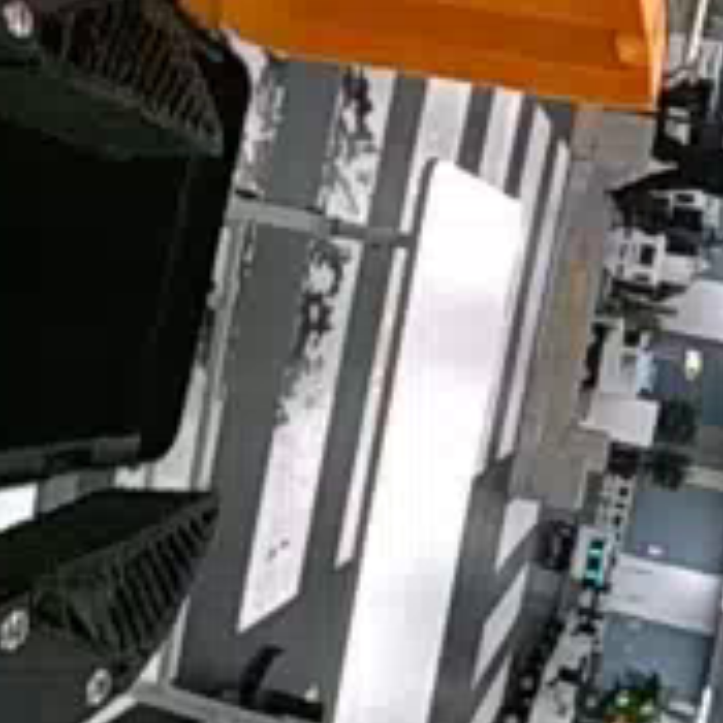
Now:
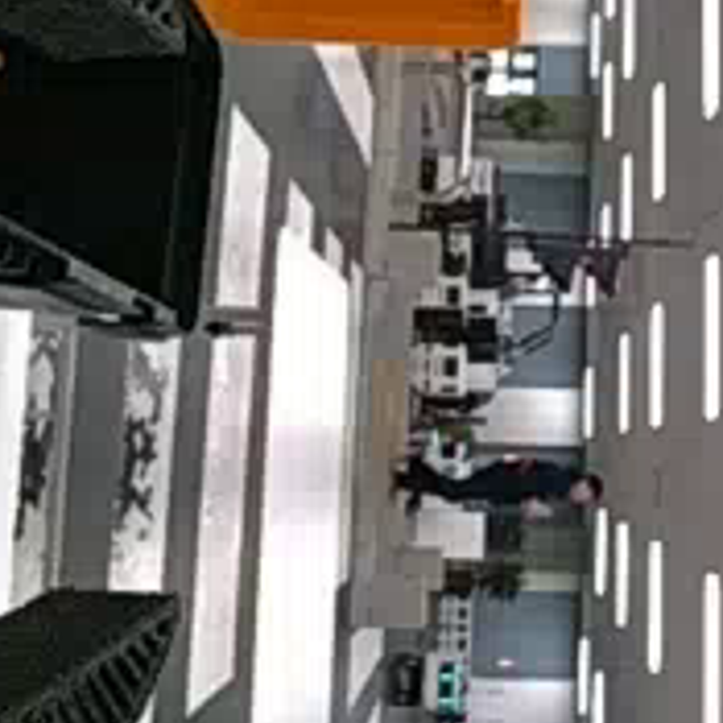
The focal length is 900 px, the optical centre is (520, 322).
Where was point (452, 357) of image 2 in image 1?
[650, 245]
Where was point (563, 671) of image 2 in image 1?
[713, 567]
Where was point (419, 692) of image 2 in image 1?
[568, 559]
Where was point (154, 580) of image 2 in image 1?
[316, 444]
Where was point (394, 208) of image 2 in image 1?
hidden
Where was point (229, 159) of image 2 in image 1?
hidden
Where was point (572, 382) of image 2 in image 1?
out of view
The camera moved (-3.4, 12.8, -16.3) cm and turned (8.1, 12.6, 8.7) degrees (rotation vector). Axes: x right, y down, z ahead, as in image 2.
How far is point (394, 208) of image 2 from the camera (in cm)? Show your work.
Match in image 1: hidden, so can't triangulate
Estimated depth ≈ 726.6 cm
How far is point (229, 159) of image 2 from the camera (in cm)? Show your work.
Match in image 1: hidden, so can't triangulate
Estimated depth ≈ 344.9 cm
